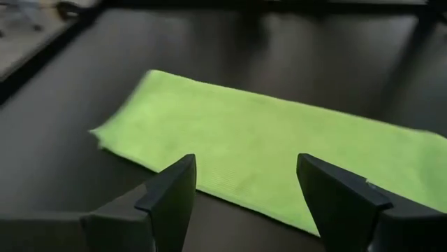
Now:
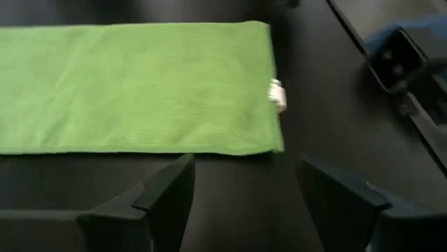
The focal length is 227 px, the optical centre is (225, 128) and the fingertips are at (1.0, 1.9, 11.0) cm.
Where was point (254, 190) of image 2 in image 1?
out of view
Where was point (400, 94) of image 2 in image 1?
out of view
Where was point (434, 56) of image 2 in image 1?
out of view
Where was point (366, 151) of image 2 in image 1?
out of view
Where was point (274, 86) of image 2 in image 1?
out of view
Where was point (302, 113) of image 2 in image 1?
out of view
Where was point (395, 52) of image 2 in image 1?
out of view
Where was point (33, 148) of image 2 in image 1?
[225, 194]
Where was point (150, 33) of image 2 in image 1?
[324, 118]
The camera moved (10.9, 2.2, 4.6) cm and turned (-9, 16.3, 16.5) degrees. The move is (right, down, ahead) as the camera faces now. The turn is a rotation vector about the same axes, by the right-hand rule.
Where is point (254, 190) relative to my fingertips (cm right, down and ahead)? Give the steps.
In image 1: out of view, so can't triangulate
Depth ≈ 16.9 cm
Right of the camera = (x − centre x) × depth / focal length = (254 − 225) × 16.9 / 227 = 2.2 cm
Down from the camera = (y − centre y) × depth / focal length = (190 − 128) × 16.9 / 227 = 4.6 cm
Offset = (right, down, depth) − fingertips = (2.2, 4.6, 16.9) − (1.0, 1.9, 11.0) = (1.2, 2.7, 5.9) cm
Is that point where the fingertips would close? no
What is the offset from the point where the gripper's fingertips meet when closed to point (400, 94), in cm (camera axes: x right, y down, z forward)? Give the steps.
In image 1: out of view, so can't triangulate
Depth ≈ 20.0 cm
Right of the camera ≈ 15.7 cm
Down from the camera ≈ -3.0 cm
Offset = (right, down, depth) − fingertips = (15.7, -3.0, 20.0) − (1.0, 1.9, 11.0) = (14.7, -4.9, 9.0) cm
Is that point where the fingertips would close? no
